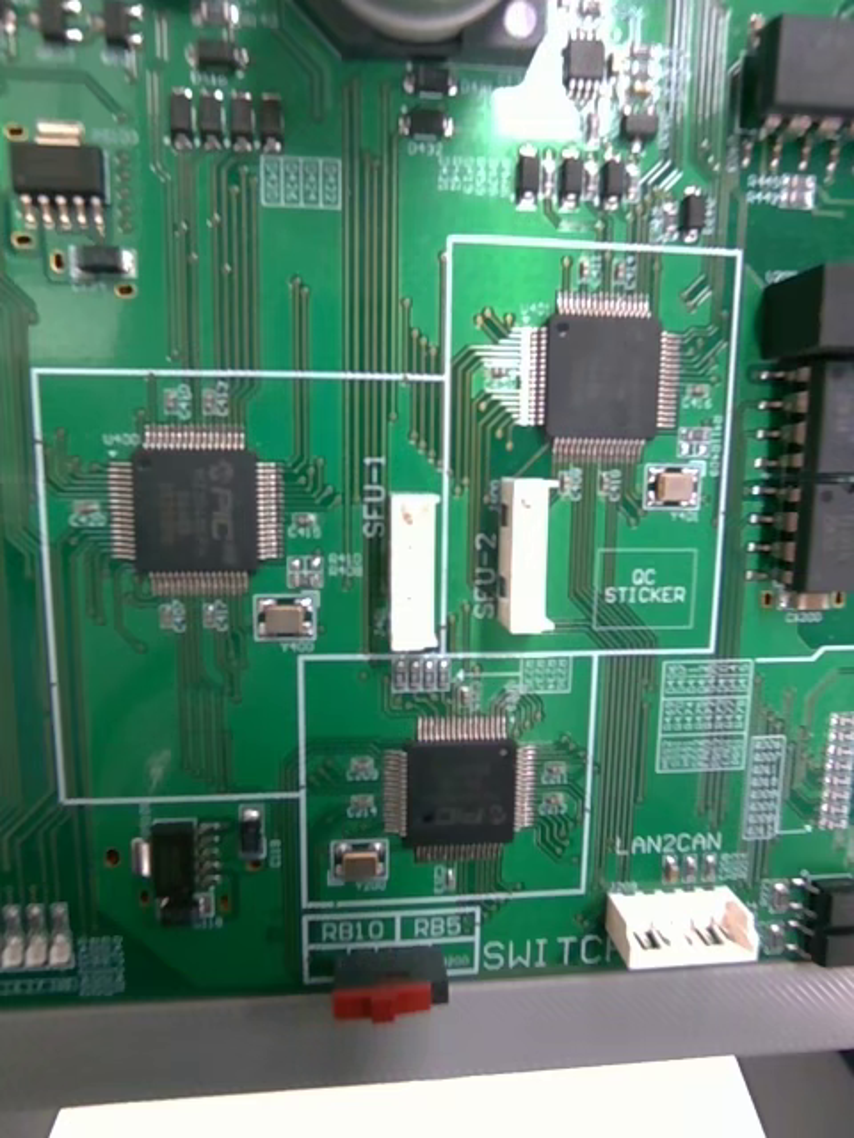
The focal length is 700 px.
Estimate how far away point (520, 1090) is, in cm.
22.7
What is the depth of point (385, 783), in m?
0.063
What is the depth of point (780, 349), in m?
0.058
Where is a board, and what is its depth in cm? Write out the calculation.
Location: (356, 358)
Opposite edges: (426, 946), (427, 66)
Apparent size = sqrt((427 - 426)^2 + (946 - 66)^2) = 880 px
Real size: about 7.6 cm
Distance = focal length * real size / apparent size = 700 * 7.6 / 880 = 6.0 cm
